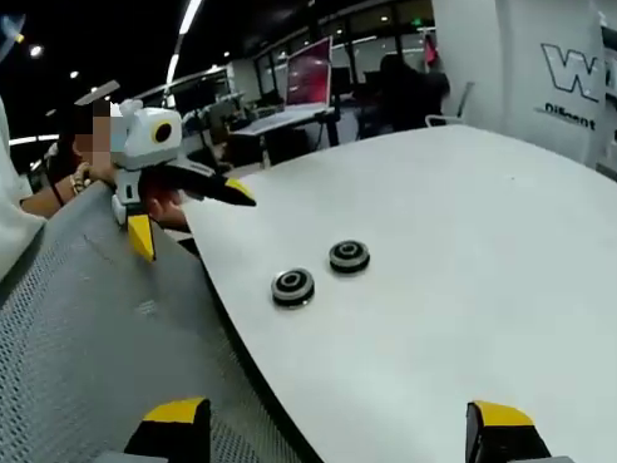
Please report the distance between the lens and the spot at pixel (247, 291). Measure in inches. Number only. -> 11.1
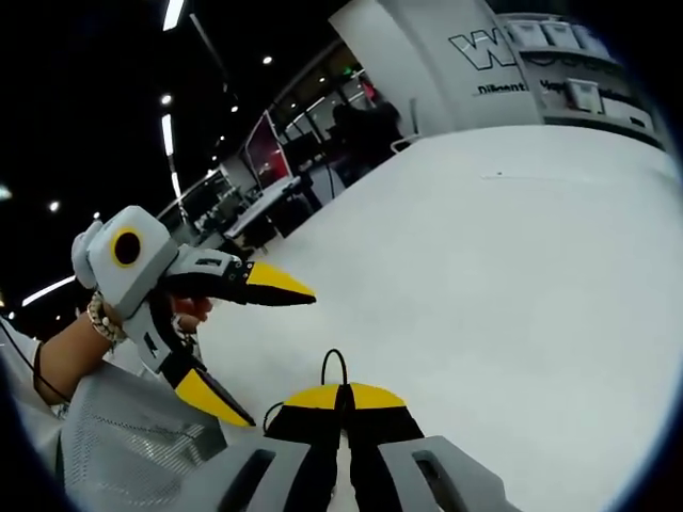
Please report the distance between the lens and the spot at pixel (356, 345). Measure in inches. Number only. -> 8.5
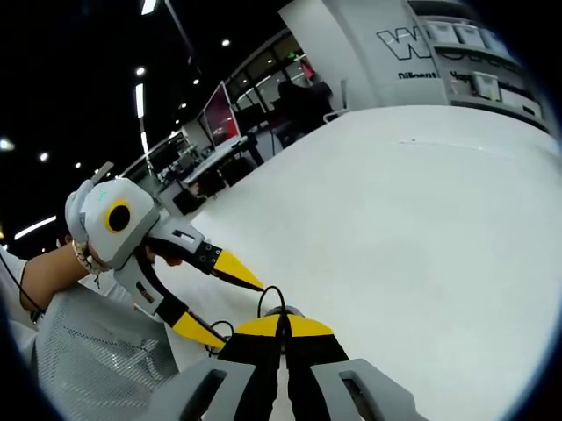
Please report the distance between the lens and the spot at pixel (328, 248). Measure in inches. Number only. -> 8.2
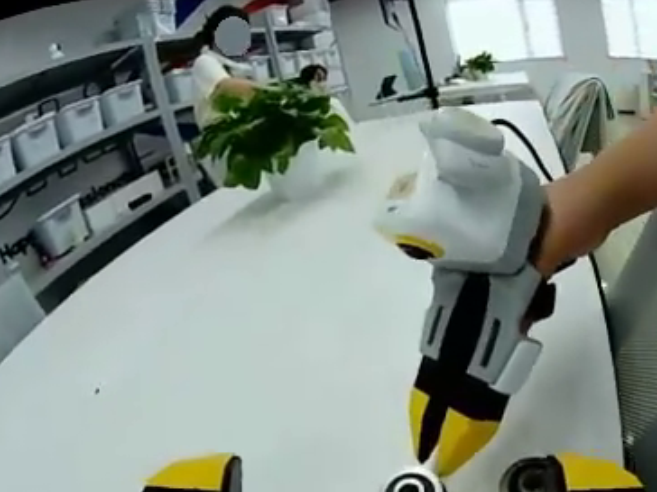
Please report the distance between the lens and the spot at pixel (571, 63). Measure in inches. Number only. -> 167.9
